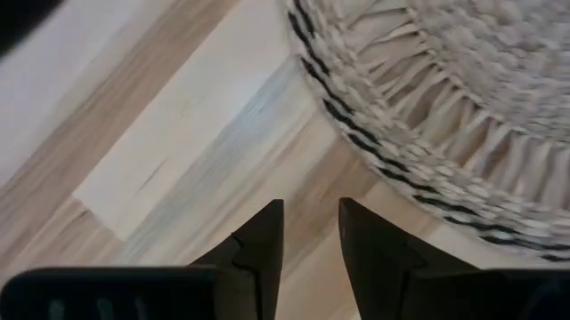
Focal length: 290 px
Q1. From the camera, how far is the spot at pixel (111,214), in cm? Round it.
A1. 17 cm

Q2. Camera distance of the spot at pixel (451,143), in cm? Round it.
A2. 16 cm

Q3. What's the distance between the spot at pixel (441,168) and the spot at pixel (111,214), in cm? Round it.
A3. 20 cm

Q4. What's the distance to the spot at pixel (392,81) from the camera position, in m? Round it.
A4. 0.16 m

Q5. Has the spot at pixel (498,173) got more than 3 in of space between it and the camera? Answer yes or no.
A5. Yes

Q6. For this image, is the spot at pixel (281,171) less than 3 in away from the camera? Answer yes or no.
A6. No

